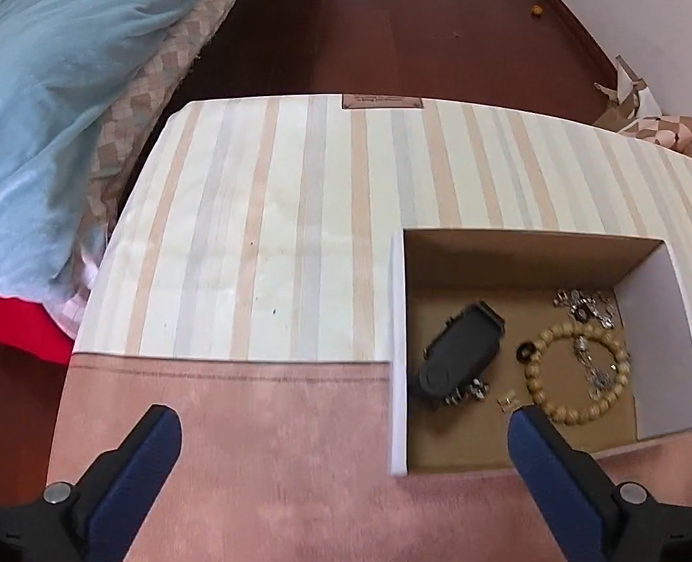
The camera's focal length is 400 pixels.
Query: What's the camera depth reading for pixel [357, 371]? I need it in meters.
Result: 0.244m
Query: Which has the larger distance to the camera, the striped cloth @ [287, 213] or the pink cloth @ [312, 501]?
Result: The striped cloth
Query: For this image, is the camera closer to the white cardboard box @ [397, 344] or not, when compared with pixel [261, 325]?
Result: Yes
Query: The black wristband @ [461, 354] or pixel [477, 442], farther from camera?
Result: Pixel [477, 442]
